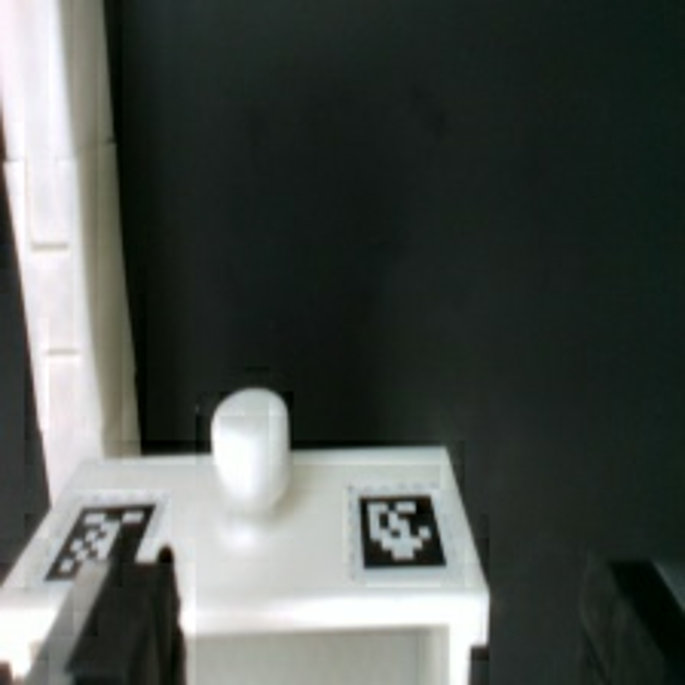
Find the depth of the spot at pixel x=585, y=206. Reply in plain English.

The distance from the camera to the spot at pixel x=585, y=206 is 18.5 cm.

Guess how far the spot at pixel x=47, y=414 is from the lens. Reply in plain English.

Looking through the camera, the spot at pixel x=47, y=414 is about 16.4 cm away.

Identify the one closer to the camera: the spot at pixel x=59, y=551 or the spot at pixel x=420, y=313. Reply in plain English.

From the camera's viewpoint, the closer of the spot at pixel x=59, y=551 and the spot at pixel x=420, y=313 is the spot at pixel x=59, y=551.

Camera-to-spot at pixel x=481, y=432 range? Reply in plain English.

The distance between the camera and the spot at pixel x=481, y=432 comes out to 20.1 cm.

